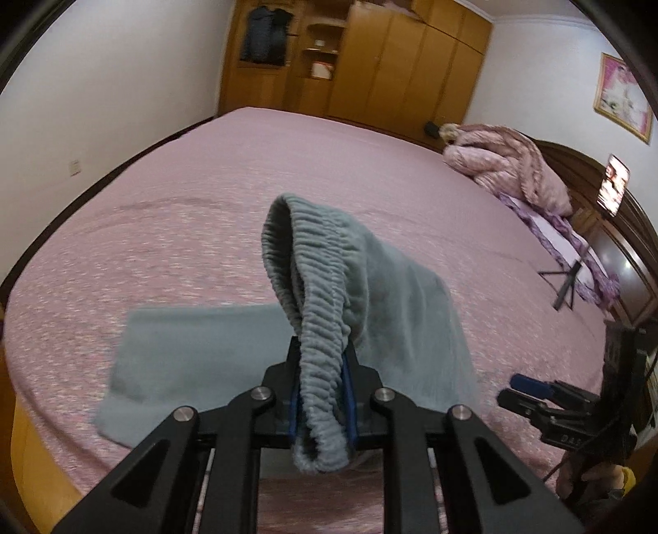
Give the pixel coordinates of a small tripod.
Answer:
[566, 284]

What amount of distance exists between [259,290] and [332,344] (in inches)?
7.53

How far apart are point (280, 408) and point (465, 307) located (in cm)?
34.1

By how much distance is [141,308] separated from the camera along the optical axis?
0.710ft

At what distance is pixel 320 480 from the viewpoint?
0.15m

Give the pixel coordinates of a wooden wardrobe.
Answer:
(395, 66)

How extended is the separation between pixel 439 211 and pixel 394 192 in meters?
0.13

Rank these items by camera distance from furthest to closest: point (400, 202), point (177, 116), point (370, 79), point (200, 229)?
point (370, 79) → point (177, 116) → point (400, 202) → point (200, 229)

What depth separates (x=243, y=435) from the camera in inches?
2.28

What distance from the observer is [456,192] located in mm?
780

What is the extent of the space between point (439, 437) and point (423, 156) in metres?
1.38

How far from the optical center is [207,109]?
7.532ft

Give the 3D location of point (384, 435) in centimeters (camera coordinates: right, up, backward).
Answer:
(1.9, -4.6, -6.3)

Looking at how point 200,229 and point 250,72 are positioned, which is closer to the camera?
point 200,229

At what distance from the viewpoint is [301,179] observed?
51.1 cm

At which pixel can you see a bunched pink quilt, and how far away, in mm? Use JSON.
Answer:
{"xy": [510, 160], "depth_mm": 901}

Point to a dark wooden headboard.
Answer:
[622,247]

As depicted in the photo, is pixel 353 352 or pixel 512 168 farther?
pixel 512 168

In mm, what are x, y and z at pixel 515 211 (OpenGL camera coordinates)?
(947, 336, -914)

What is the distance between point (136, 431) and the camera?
5.38 inches

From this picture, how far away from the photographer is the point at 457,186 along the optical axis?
0.86m
